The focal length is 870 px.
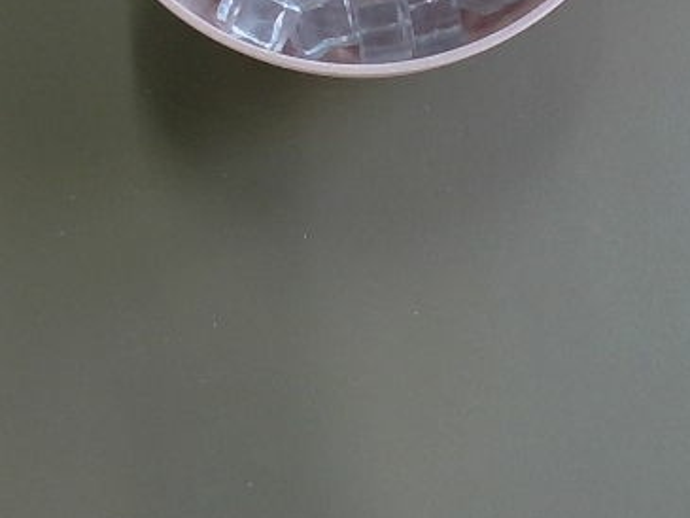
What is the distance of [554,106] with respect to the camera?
1.223 feet

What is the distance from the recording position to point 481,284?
14.69 inches

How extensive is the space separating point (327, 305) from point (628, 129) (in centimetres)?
14.9

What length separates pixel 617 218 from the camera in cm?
37.1

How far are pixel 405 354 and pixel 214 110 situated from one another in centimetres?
13.4

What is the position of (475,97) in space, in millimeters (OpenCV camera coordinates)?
(56, -70, 375)

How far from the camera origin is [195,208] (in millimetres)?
378

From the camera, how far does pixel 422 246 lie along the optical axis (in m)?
0.374

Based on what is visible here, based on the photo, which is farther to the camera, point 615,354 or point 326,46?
point 615,354

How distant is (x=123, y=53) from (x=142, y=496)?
19.2cm

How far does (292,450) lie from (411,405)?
54 millimetres

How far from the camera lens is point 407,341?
37.4 centimetres

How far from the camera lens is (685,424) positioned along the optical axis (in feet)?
1.209

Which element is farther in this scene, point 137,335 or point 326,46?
point 137,335

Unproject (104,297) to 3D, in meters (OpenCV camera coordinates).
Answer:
(-0.104, 0.017, 0.380)

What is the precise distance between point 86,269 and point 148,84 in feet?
0.279

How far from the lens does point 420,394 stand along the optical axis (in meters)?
0.373

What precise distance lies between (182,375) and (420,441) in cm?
10.6

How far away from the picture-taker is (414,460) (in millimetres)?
373

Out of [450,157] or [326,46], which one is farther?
[450,157]

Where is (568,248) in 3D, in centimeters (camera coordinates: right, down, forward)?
(9.5, -0.4, 37.2)
